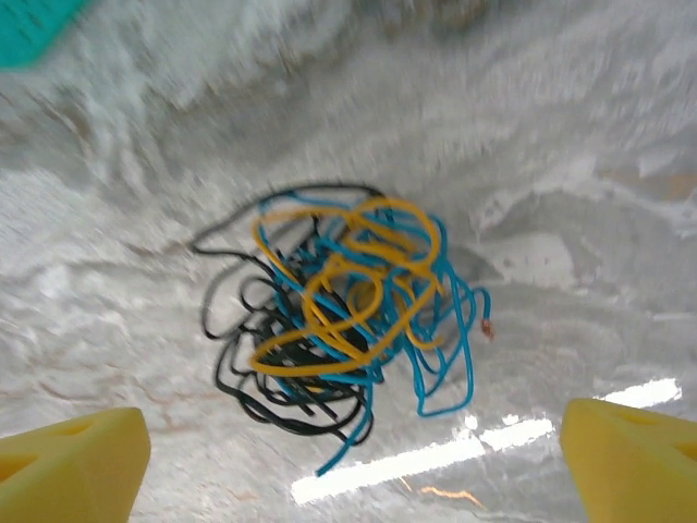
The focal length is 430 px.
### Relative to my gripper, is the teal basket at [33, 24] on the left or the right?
left

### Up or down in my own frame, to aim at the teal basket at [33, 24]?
up

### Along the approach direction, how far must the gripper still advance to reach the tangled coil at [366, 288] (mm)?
about 77mm

